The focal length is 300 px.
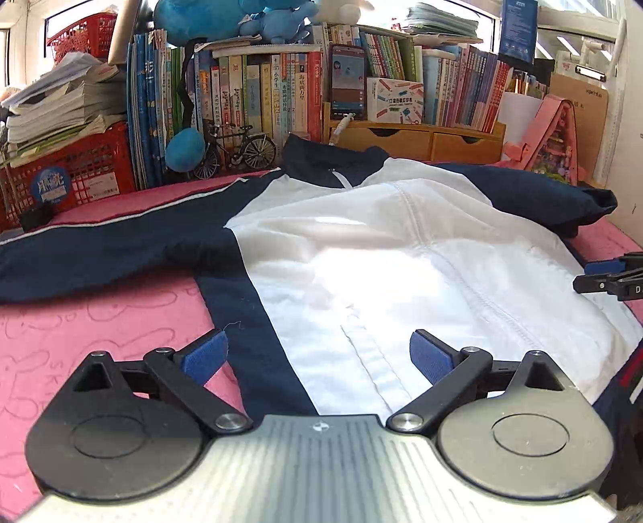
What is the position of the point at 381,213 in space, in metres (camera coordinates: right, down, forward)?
(0.065, -0.050, 0.320)

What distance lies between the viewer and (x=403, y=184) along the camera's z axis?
1.115 feet

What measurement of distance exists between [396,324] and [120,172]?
50.4 cm

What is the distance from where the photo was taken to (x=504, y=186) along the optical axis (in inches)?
13.57

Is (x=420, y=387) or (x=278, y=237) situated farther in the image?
(x=278, y=237)

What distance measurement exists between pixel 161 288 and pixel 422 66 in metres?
0.685

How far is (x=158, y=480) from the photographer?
3.8 cm

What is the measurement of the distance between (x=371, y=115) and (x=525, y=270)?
1.427 feet

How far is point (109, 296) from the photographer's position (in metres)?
0.245

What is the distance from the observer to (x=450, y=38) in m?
0.525

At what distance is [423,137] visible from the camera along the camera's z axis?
597 millimetres

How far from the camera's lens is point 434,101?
0.584 m

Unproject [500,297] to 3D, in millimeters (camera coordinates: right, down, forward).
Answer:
(171, 36, 248)

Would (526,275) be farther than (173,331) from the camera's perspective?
Yes

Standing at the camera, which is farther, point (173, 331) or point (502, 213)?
point (502, 213)

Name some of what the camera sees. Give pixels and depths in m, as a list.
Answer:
- toy bicycle [237, 149]: 0.525 m
- bookshelf [281, 93]: 0.507 m
- pink mat [80, 330]: 0.205 m
- phone [348, 81]: 0.532 m

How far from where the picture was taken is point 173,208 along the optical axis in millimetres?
384

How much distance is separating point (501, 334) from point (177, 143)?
0.517 meters
